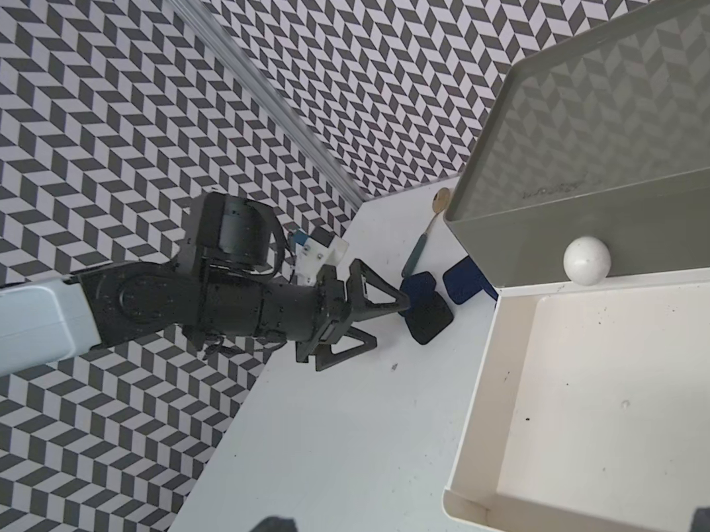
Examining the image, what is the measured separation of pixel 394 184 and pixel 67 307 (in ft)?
1.999

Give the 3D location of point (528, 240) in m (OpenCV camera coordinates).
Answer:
(0.113, -0.015, 0.269)

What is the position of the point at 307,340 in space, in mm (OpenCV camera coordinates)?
(-44, 76, 505)

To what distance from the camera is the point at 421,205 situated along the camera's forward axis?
760 mm

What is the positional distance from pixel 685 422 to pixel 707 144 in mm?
155

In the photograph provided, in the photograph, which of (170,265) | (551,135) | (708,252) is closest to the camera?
(708,252)

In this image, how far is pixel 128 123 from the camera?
2.505 ft

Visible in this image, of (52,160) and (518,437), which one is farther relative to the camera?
(52,160)

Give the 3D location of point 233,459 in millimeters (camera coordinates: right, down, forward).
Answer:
(-154, 249, 660)

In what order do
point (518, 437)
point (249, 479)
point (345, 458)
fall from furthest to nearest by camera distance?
point (249, 479), point (345, 458), point (518, 437)

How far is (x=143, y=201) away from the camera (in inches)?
30.30

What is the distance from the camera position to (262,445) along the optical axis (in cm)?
63.8

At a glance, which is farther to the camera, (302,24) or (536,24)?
(302,24)

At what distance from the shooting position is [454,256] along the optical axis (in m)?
0.615

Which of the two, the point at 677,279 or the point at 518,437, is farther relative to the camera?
the point at 518,437

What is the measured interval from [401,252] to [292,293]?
263 millimetres

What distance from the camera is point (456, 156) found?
2.491 feet

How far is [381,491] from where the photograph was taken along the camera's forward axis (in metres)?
0.459

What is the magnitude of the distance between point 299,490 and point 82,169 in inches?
20.12

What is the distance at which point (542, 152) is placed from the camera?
0.273 meters

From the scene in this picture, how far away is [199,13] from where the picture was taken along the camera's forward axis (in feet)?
2.680

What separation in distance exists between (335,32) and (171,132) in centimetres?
30.1

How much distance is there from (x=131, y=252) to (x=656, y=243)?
28.30 inches
